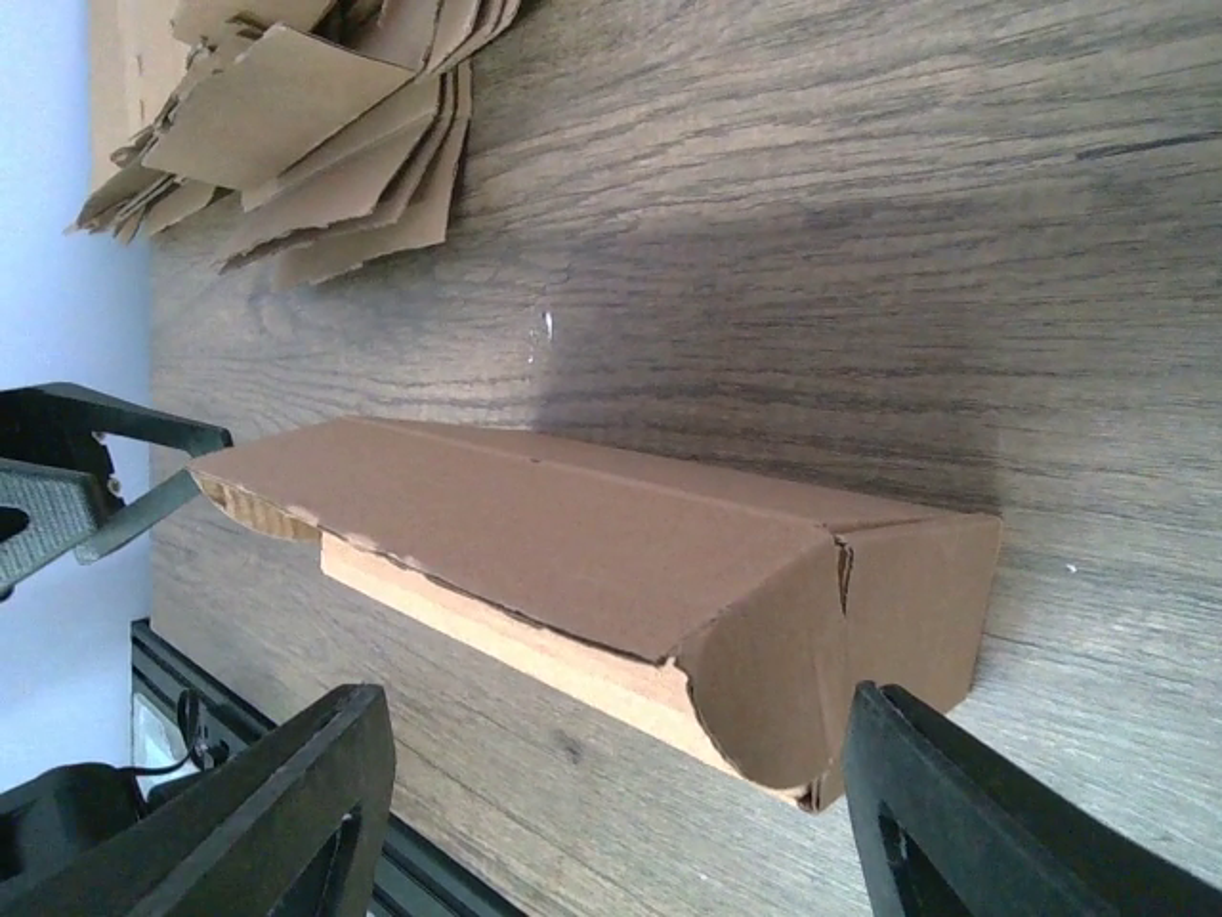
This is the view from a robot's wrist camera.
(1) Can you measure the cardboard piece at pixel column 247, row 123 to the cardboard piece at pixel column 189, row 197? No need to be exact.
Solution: about 20 centimetres
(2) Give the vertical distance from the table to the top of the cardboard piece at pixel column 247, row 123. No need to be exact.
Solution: about 8 centimetres
